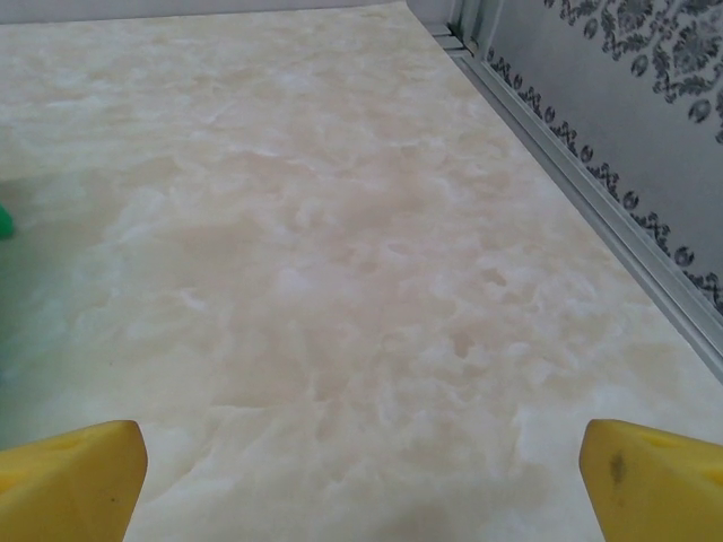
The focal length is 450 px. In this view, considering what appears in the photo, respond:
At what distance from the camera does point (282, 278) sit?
0.23 m

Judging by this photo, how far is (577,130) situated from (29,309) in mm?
414

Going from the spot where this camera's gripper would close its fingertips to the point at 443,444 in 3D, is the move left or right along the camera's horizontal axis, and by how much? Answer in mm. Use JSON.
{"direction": "right", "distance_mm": 34}

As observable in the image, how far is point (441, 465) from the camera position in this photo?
0.591 ft

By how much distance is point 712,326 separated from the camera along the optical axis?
0.26 metres

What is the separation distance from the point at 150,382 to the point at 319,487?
0.09 metres

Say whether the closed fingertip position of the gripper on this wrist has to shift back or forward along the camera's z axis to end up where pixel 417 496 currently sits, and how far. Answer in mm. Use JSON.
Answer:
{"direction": "forward", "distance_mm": 79}

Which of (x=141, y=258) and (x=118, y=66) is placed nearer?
(x=141, y=258)

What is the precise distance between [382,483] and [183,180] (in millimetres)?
208

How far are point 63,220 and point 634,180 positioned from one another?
0.39m

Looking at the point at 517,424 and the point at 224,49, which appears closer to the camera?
the point at 517,424

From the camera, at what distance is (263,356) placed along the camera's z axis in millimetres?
204

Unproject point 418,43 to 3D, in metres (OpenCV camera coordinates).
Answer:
(0.053, -0.215, 0.409)

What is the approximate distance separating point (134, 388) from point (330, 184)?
0.522 ft

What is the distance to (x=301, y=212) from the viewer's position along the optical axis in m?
0.26

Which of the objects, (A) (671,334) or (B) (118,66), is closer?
(A) (671,334)

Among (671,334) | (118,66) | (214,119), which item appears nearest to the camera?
(671,334)

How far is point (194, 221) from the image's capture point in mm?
252

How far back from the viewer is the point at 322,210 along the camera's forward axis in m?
0.27

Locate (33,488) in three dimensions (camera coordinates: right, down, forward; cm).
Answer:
(-4.8, 3.1, 6.4)

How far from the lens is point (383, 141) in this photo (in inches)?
12.25

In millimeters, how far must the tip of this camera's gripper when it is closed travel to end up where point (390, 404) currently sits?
104

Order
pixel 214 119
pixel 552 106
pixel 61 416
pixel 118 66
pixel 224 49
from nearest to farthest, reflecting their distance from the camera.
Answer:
1. pixel 61 416
2. pixel 214 119
3. pixel 118 66
4. pixel 224 49
5. pixel 552 106

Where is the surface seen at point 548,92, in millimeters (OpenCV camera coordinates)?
(174, -171, 410)

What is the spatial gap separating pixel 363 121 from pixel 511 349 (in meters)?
0.20

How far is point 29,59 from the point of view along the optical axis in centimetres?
34.1

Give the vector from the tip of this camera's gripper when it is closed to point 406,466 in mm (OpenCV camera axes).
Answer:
(17, 42, 85)
